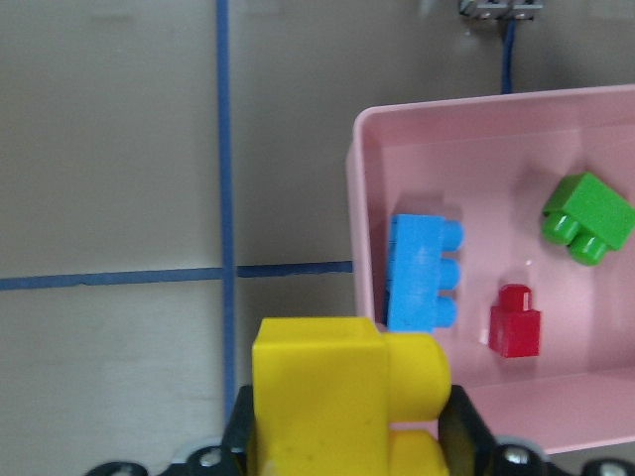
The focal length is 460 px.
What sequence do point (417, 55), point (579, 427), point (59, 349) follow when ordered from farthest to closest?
1. point (417, 55)
2. point (59, 349)
3. point (579, 427)

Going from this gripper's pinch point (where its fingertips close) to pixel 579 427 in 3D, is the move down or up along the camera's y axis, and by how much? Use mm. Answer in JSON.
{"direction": "down", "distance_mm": 73}

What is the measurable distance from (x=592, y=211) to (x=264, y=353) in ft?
1.07

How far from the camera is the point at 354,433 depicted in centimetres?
13.2

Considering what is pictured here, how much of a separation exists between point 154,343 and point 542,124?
34.2 cm

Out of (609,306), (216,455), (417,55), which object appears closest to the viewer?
(216,455)

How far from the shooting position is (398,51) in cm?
37.2

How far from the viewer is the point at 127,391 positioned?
0.36 meters

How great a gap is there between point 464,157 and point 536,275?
0.12m

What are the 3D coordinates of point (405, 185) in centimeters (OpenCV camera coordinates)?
(6.9, -4.4, 37.3)

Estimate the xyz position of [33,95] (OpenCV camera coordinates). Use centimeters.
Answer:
(-21.3, -10.7, 34.1)

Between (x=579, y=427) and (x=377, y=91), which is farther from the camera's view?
(x=377, y=91)

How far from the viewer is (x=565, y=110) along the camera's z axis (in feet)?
1.03

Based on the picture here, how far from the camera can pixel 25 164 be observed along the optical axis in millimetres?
342

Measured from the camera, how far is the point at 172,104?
0.35 m

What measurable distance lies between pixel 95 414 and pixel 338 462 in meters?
0.29

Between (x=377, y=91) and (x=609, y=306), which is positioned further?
(x=609, y=306)

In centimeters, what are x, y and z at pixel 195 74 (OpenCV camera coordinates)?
(-9.6, -12.7, 35.5)

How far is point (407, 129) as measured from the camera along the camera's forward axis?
32.3 centimetres

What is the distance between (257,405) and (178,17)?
0.32m

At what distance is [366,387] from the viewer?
0.431ft

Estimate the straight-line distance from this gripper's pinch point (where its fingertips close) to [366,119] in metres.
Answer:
0.18

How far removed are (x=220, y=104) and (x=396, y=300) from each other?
0.20 m

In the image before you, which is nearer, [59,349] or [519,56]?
[59,349]

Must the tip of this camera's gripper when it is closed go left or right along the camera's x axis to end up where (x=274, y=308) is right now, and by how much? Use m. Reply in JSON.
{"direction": "left", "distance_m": 0.049}

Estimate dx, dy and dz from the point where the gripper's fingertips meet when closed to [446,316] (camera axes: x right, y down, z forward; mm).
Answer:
(83, 1, 187)

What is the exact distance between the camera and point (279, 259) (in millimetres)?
365
